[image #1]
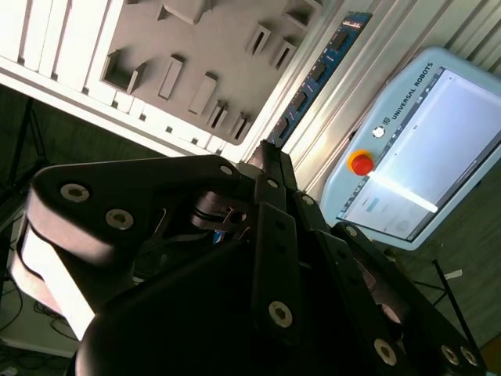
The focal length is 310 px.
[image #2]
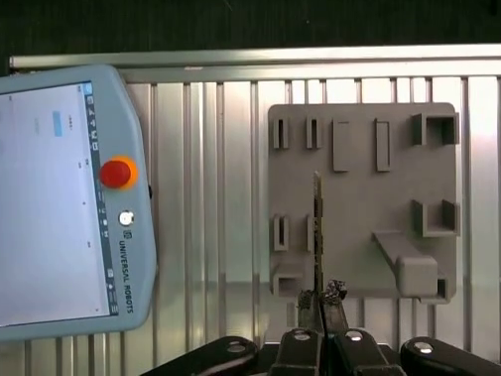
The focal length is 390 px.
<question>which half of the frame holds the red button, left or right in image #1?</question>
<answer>Right.</answer>
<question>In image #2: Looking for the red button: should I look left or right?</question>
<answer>Left.</answer>
